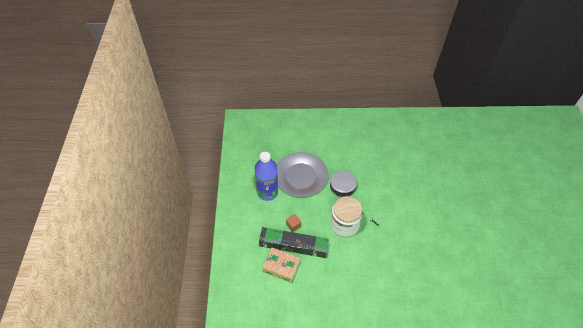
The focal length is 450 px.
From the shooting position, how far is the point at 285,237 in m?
1.32

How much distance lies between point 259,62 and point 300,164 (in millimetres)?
1380

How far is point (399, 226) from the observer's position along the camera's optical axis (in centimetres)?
138.9

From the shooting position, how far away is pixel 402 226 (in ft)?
4.56

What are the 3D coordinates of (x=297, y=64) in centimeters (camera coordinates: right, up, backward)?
(3.3, 59.7, -272.7)

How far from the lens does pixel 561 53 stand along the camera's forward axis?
186.6 cm

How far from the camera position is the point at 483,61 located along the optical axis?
1.99 meters

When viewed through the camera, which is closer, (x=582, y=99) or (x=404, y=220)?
(x=404, y=220)

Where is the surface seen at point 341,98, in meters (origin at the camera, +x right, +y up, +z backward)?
(0.285, 0.369, -2.562)

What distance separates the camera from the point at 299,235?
132.6cm

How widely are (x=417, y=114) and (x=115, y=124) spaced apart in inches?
40.95

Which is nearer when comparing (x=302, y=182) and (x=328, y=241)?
(x=328, y=241)

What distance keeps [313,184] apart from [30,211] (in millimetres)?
1457

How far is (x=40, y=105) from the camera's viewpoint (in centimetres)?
252.6

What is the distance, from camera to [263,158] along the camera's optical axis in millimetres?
1301

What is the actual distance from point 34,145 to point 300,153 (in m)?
1.60

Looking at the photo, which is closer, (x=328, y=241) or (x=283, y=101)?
(x=328, y=241)
